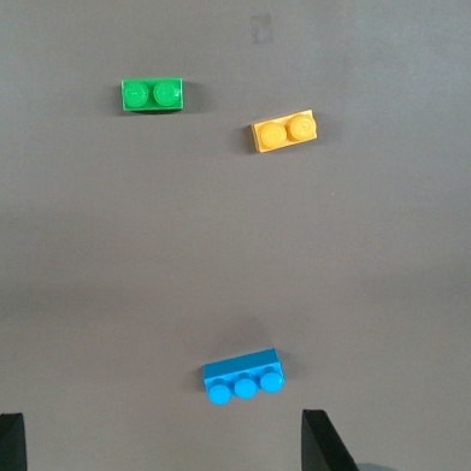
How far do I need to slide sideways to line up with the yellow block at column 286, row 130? 10.5 cm right
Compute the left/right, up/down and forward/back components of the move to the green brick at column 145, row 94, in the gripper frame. 4.1 cm left, then 18.5 cm up, then 32.3 cm forward
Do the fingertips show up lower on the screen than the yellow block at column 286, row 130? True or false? True
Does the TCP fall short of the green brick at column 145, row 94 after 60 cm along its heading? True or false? False
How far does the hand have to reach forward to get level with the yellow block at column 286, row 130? 34.1 cm
